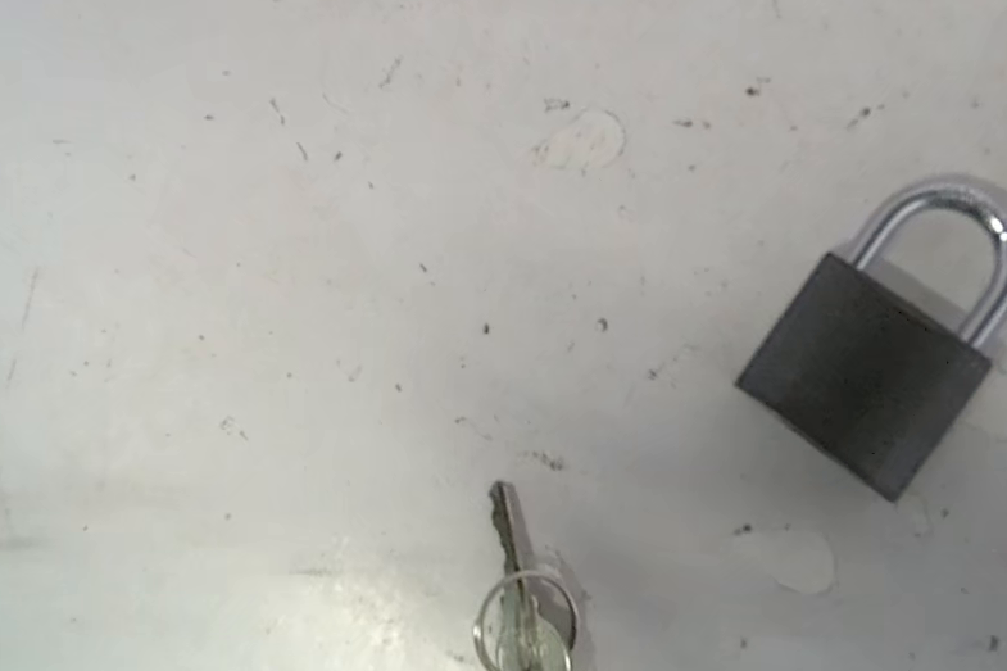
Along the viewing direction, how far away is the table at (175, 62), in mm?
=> The table at (175, 62) sits about 210mm away.
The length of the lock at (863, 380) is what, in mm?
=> Estimated 54mm.
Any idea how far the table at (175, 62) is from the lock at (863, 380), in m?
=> I'd say 0.165m.
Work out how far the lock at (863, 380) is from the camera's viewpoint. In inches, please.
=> I'd say 5.8in.
